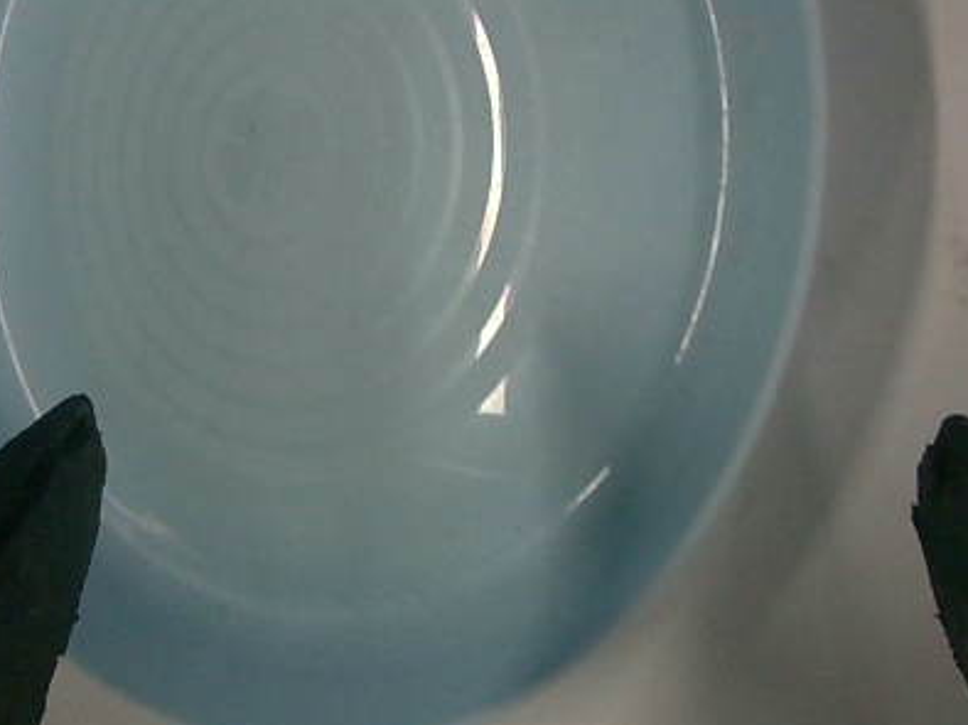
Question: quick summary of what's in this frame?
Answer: A shiny light blue round plate or shallow bowl with nothing in it, with dark gripper fingertips at the left and right edges.

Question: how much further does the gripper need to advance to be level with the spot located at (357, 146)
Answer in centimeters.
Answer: 7.3 cm

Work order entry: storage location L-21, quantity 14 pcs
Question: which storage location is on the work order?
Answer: The storage location is L-21.

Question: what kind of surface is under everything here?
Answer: a plain, light greyish surface

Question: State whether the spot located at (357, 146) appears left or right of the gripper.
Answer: left

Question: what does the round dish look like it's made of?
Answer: It looks like glossy glazed ceramic, though it could be hard plastic.

